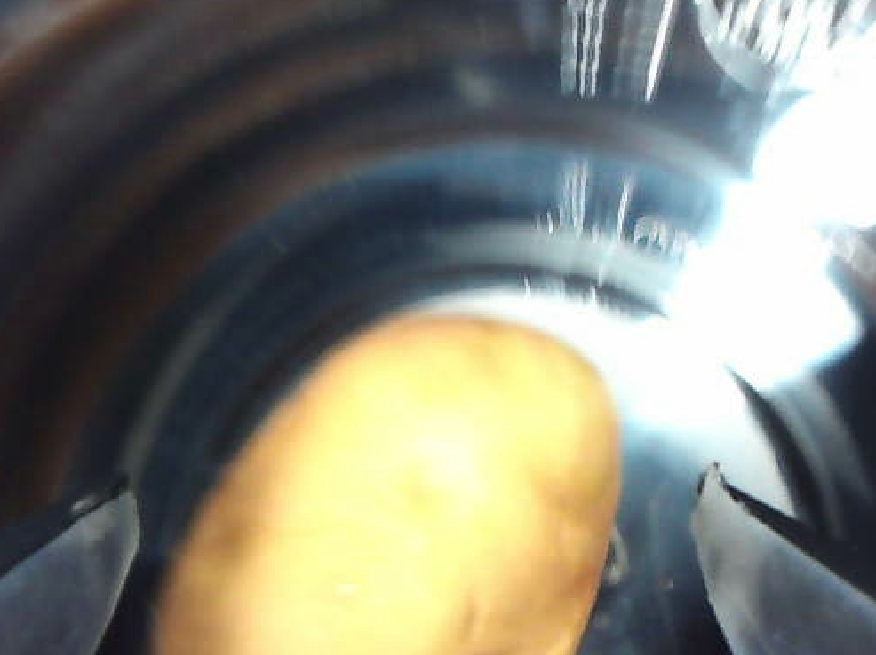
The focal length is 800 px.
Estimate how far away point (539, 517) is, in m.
0.10
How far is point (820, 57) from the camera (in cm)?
12.2
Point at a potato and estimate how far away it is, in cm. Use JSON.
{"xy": [404, 522], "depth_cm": 10.2}
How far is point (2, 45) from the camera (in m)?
0.11
